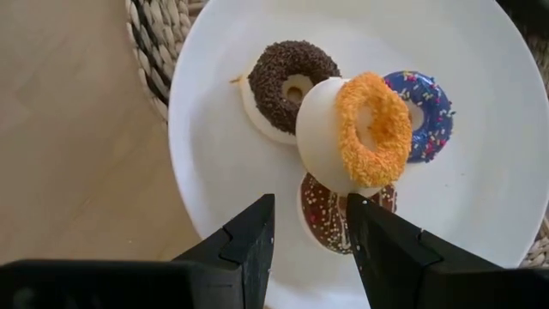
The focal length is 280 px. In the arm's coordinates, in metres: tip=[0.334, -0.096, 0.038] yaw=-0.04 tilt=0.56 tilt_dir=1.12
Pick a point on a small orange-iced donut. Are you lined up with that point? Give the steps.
Small orange-iced donut: pixel (374, 161)
Going straight down, the gripper lands at: (282, 204)
Gap right in the picture ~ 0.023 m
Gap up in the picture ~ 0.016 m
Picture right, in the arm's axes = (cos(yaw), sin(yaw)) = (cos(-0.04), sin(-0.04)) = (0.999, -0.040)
Picture up, in the arm's axes = (-sin(yaw), cos(yaw)) = (0.040, 0.999)
Move = gap right * picture right + gap up * picture up = 0.023 * (0.999, -0.040) + 0.016 * (0.040, 0.999) = (0.024, 0.015) m
Target = tip + move = (0.334, -0.096) + (0.024, 0.015) = (0.358, -0.081) m
Length of the move = sqrt(0.024**2 + 0.015**2) = 0.028 m
Lined up (within 0.02 m)? 0.028 >= 0.02, so no
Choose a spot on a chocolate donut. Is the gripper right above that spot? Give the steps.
Chocolate donut: pixel (322, 205)
Going straight down, the gripper lands at: (282, 204)
Gap right in the picture ~ 0.016 m
Gap up in the picture ~ 0.000 m
Picture right, in the arm's axes = (cos(yaw), sin(yaw)) = (cos(-0.04), sin(-0.04)) = (0.999, -0.040)
Picture up, in the arm's axes = (-sin(yaw), cos(yaw)) = (0.040, 0.999)
Move = gap right * picture right + gap up * picture up = 0.016 * (0.999, -0.040) + 0.000 * (0.040, 0.999) = (0.016, -0.001) m
Target = tip + move = (0.334, -0.096) + (0.016, -0.001) = (0.350, -0.097) m
Length of the move = sqrt(0.016**2 + (-0.001)**2) = 0.016 m
Lined up (within 0.02 m)? 0.016 < 0.02, so yes
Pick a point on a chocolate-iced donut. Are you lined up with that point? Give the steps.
Chocolate-iced donut: pixel (294, 65)
Going straight down, the gripper lands at: (282, 204)
Gap right in the picture ~ 0.001 m
Gap up in the picture ~ 0.064 m
Picture right, in the arm's axes = (cos(yaw), sin(yaw)) = (cos(-0.04), sin(-0.04)) = (0.999, -0.040)
Picture up, in the arm's axes = (-sin(yaw), cos(yaw)) = (0.040, 0.999)
Move = gap right * picture right + gap up * picture up = 0.001 * (0.999, -0.040) + 0.064 * (0.040, 0.999) = (0.004, 0.064) m
Target = tip + move = (0.334, -0.096) + (0.004, 0.064) = (0.338, -0.032) m
Length of the move = sqrt(0.004**2 + 0.064**2) = 0.064 m
Lined up (within 0.02 m)? 0.064 >= 0.02, so no
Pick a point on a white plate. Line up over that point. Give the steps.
White plate: pixel (473, 194)
Going straight down, the gripper lands at: (282, 204)
Gap right in the picture ~ 0.114 m
Gap up in the picture ~ 0.006 m
Picture right, in the arm's axes = (cos(yaw), sin(yaw)) = (cos(-0.04), sin(-0.04)) = (0.999, -0.040)
Picture up, in the arm's axes = (-sin(yaw), cos(yaw)) = (0.040, 0.999)
Move = gap right * picture right + gap up * picture up = 0.114 * (0.999, -0.040) + 0.006 * (0.040, 0.999) = (0.114, 0.001) m
Target = tip + move = (0.334, -0.096) + (0.114, 0.001) = (0.448, -0.095) m
Length of the move = sqrt(0.114**2 + 0.001**2) = 0.114 m
Lined up already (within 0.02 m)? 0.114 >= 0.02, so no
